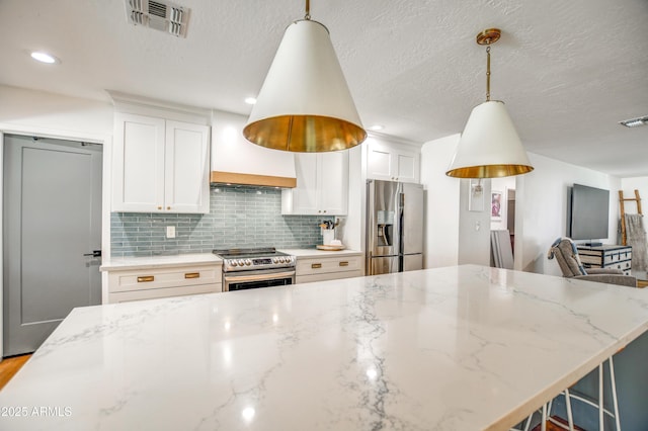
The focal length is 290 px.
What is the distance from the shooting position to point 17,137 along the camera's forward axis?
251cm

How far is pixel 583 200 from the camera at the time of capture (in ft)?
17.9

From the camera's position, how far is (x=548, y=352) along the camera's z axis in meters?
0.82

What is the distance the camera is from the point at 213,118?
9.38 feet

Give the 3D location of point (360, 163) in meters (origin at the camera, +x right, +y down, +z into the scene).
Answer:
(0.45, -0.63, 3.51)

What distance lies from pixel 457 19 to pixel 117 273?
9.41 feet

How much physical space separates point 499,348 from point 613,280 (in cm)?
315

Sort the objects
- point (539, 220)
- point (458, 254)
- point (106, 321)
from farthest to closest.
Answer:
point (539, 220) > point (458, 254) > point (106, 321)

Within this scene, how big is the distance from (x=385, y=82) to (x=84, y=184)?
9.51 ft

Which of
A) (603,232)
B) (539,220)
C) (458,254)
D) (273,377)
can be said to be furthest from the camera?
(603,232)

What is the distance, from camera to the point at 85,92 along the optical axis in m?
2.52

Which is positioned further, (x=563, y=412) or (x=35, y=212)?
(x=35, y=212)

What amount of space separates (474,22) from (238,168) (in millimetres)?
2213

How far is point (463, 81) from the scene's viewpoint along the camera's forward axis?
2205 millimetres

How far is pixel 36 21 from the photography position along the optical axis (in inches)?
62.8

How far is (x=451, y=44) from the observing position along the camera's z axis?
174 centimetres

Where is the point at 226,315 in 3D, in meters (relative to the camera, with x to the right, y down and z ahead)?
(-0.37, 0.37, 1.09)

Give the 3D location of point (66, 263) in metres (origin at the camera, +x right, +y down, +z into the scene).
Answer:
(-2.41, 0.45, 2.71)

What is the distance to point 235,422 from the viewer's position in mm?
525

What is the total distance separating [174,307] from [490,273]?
6.19 ft

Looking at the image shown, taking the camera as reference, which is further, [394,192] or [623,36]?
[394,192]

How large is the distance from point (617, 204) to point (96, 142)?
977 centimetres
